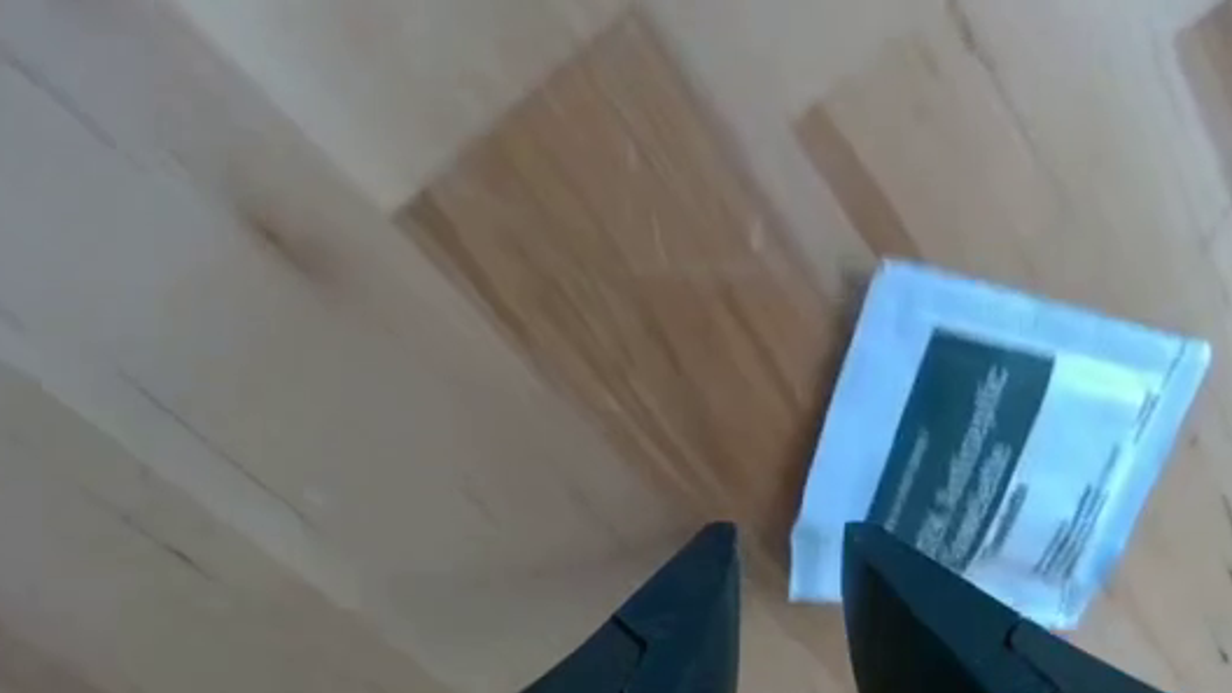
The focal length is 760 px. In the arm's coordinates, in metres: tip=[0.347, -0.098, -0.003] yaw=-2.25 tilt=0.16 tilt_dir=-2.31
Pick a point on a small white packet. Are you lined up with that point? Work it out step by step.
Small white packet: pixel (1011, 397)
Going straight down, the gripper lands at: (791, 529)
Gap right in the image: about 0.033 m
Gap up in the image: about 0.019 m
Image right, in the arm's axes = (cos(yaw), sin(yaw)) = (cos(-2.25), sin(-2.25)) = (-0.628, -0.778)
Image up, in the arm's axes = (-sin(yaw), cos(yaw)) = (0.778, -0.628)
Move = gap right * image right + gap up * image up = 0.033 * (-0.628, -0.778) + 0.019 * (0.778, -0.628) = (-0.006, -0.038) m
Goal = tip + move = (0.347, -0.098) + (-0.006, -0.038) = (0.341, -0.136) m
Length of the move = sqrt((-0.006)^2 + (-0.038)^2) = 0.038 m
Lined up (within 0.02 m)? 0.038 >= 0.02, so no
